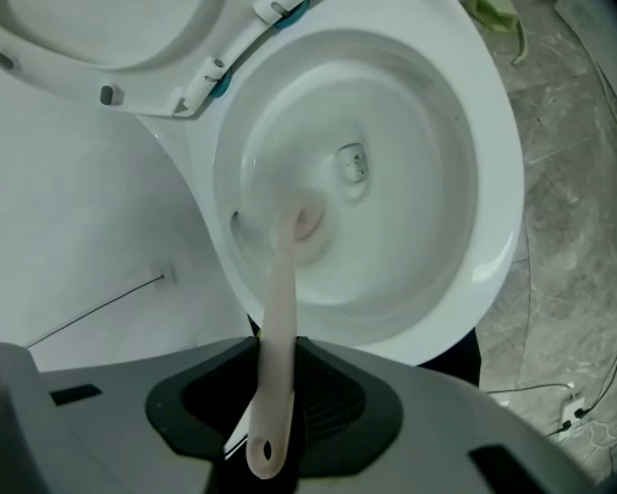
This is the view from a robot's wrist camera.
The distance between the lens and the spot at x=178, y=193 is 26 in.
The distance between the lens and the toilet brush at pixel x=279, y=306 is 4 in.
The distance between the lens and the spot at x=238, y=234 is 12 in.
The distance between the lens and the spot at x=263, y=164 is 12 in.
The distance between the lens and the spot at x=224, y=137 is 10 in.
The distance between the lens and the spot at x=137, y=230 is 20 in.
